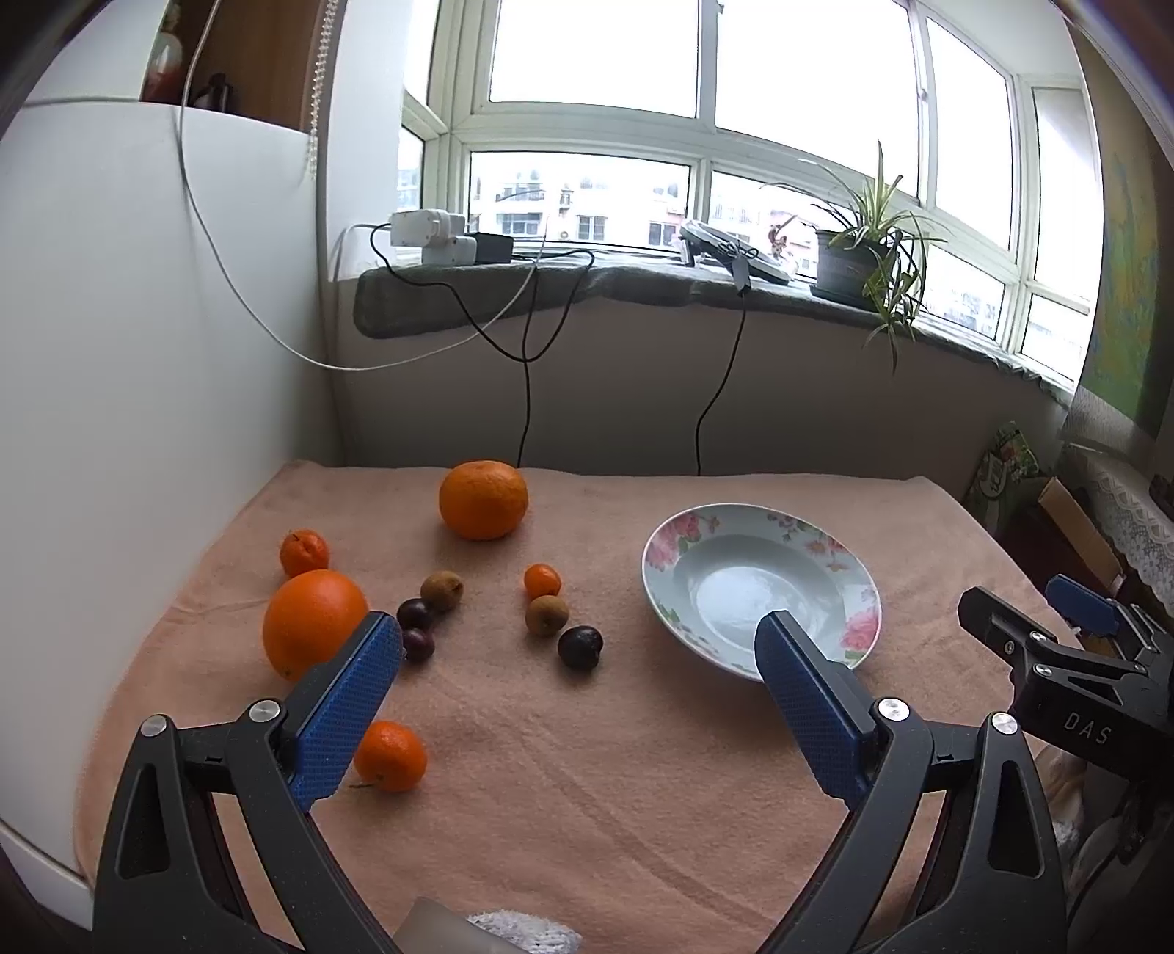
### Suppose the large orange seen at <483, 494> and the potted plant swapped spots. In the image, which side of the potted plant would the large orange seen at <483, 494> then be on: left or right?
right

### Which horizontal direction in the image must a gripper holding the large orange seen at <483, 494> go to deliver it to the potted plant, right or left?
right

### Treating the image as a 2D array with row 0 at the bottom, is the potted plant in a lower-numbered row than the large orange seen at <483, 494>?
no

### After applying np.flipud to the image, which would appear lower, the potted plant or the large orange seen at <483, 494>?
the potted plant

